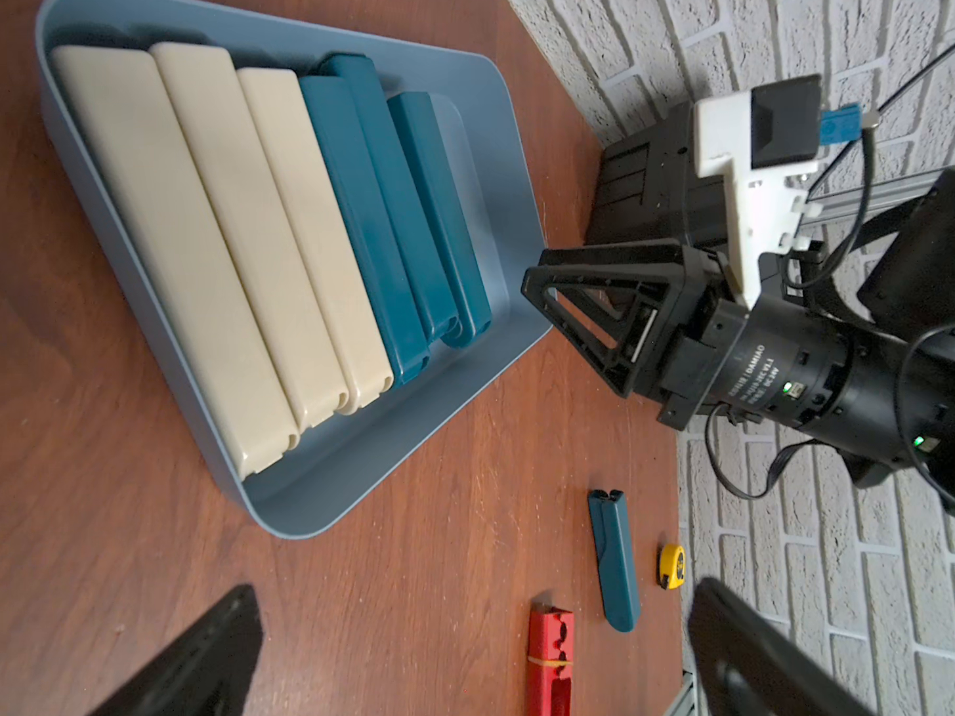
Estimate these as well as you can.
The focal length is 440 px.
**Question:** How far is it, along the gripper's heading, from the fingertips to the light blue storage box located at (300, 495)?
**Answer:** 8.5 cm or so.

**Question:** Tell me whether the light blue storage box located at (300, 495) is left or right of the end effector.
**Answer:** Hmm, left.

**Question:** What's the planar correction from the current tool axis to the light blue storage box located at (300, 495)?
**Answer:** Go 8.1 cm left and 5.7 cm down.

